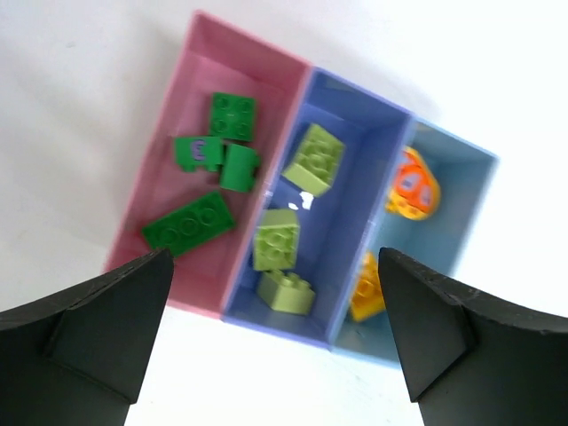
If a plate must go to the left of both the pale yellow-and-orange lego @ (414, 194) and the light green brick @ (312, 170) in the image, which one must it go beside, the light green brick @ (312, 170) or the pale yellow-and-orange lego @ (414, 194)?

the light green brick

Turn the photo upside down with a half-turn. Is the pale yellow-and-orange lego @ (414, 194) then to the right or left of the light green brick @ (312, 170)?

left

